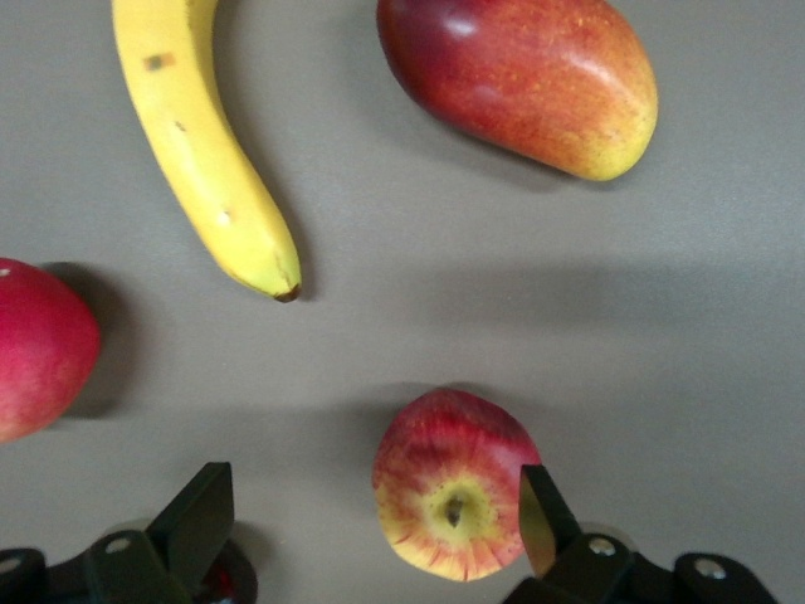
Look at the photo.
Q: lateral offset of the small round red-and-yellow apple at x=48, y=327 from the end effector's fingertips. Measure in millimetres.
For the small round red-and-yellow apple at x=48, y=327: 139 millimetres left.

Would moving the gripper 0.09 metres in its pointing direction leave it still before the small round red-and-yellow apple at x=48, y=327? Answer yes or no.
no

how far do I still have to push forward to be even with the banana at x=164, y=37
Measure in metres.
I'd say 0.044 metres.

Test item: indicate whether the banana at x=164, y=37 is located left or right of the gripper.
left

